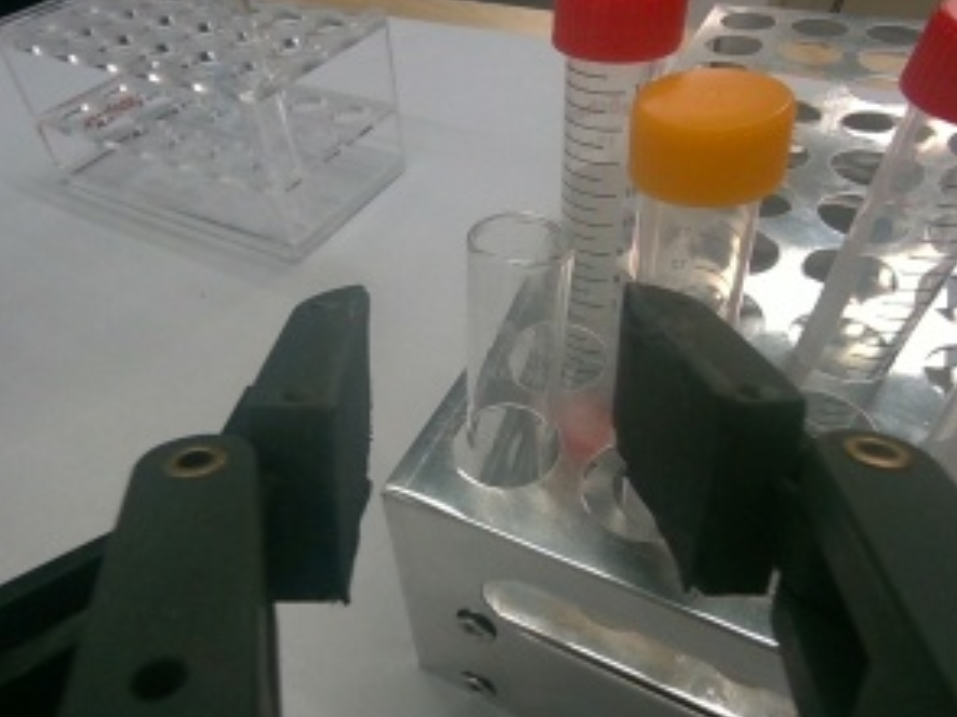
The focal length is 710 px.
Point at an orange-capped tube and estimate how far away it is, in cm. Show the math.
Position in the image: (715, 115)
Edges: (631, 159), (757, 201)
Span in the image = √((757 - 631)² + (201 - 159)²) = 133 px
True span ≈ 1.7 cm
Distance = focal length · true span / span in the image = 710 · 1.7 / 133 = 9.1 cm
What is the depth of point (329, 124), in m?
0.297
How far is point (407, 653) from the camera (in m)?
0.170
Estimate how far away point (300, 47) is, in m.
0.269
